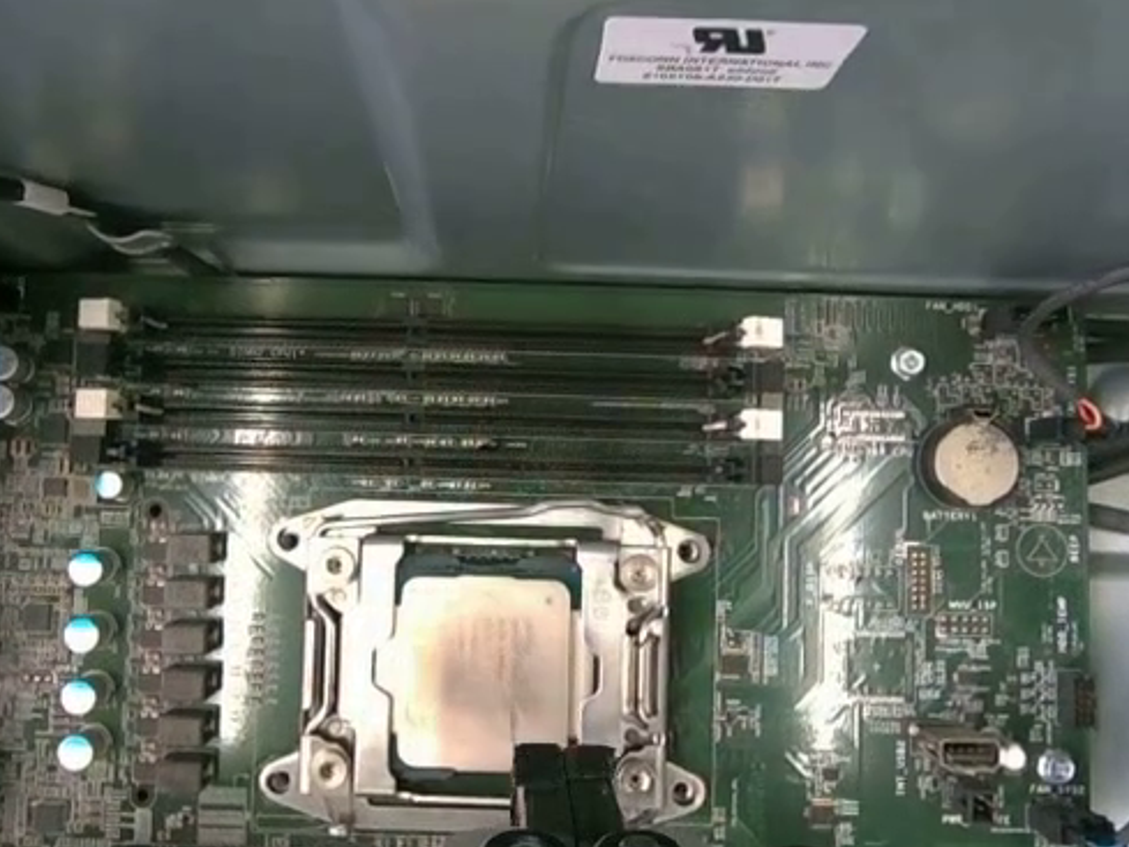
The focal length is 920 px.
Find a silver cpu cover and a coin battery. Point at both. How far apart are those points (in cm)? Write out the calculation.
Silver cpu cover: pixel (329, 668), depth ≈ 20.9 cm
Coin battery: pixel (970, 462), depth ≈ 21.2 cm
Gap in the image plane ≈ 15.6 cm
Depth gap = 21.2 - 20.9 = 0.3 cm
Total distance = sqrt(gap in the image plane^2 + depth gap^2) = sqrt(15.6^2 + 0.3^2) = 15.6 cm
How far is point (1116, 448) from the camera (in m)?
0.227
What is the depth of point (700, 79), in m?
0.118
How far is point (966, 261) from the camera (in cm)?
19.9
